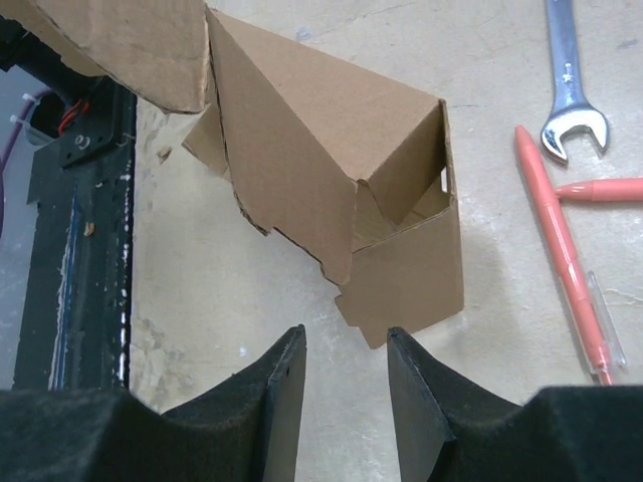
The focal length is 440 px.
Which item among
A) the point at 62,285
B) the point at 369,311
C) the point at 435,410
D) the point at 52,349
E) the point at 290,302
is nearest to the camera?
the point at 435,410

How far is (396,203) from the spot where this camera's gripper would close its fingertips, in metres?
0.066

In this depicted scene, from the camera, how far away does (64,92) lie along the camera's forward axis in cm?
44.5

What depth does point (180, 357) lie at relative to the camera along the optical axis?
11.85 inches

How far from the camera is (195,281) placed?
1.047ft

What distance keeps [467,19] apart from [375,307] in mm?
220

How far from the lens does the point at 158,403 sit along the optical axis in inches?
11.66

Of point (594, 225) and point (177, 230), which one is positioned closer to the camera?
point (594, 225)

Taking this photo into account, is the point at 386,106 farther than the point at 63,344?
No

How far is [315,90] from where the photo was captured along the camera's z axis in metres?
0.199

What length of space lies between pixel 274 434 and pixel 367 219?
0.383ft

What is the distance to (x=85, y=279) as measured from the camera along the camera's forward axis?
1.208 feet

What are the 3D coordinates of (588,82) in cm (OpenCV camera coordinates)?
(15.2, -9.0, 23.7)

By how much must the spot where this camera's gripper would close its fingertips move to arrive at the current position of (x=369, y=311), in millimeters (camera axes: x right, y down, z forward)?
(13, 3, 46)

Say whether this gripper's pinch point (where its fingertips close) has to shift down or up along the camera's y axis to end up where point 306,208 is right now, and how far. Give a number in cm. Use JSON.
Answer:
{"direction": "up", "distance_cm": 3.8}

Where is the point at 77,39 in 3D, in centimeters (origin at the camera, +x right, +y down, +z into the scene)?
(-3.6, -3.0, 6.6)

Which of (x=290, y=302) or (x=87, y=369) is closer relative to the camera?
(x=290, y=302)

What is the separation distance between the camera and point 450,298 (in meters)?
0.203

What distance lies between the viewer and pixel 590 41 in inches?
9.65

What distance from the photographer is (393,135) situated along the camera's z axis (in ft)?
0.572

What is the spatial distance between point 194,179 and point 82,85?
0.610ft

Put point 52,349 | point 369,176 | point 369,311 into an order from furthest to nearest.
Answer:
point 52,349 → point 369,311 → point 369,176

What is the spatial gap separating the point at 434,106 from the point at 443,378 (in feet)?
0.389

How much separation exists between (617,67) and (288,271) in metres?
0.227

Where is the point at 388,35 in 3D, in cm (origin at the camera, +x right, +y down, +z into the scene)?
(5.0, -15.1, 31.9)

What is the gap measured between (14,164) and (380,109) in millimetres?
465

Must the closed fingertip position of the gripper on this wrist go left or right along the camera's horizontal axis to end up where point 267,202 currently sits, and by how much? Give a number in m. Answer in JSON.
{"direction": "left", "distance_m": 0.023}
